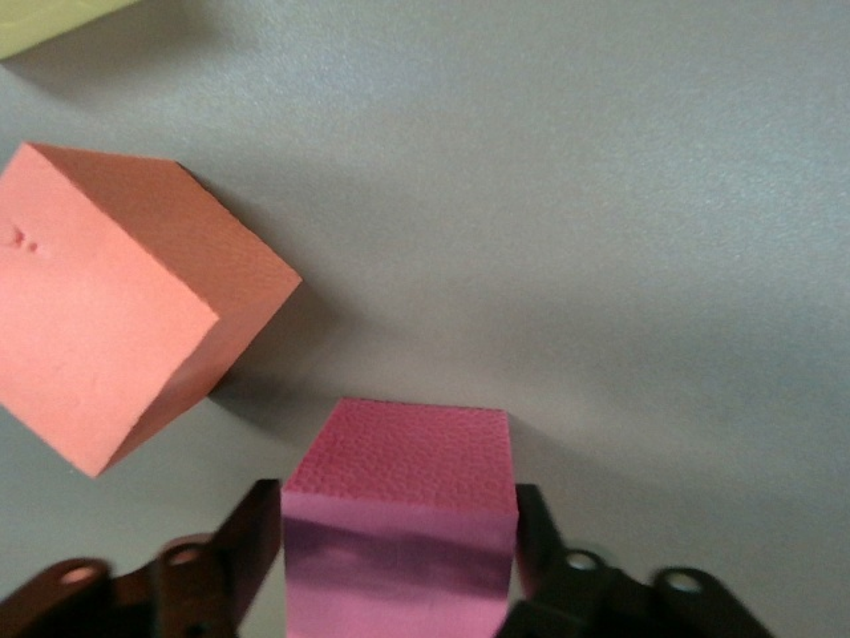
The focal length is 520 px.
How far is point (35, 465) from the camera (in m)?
0.207
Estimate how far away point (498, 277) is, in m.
0.169
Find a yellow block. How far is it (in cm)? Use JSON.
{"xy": [31, 23], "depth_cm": 15.6}
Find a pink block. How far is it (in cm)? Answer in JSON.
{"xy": [400, 499], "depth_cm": 12.6}
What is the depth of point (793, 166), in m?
0.152
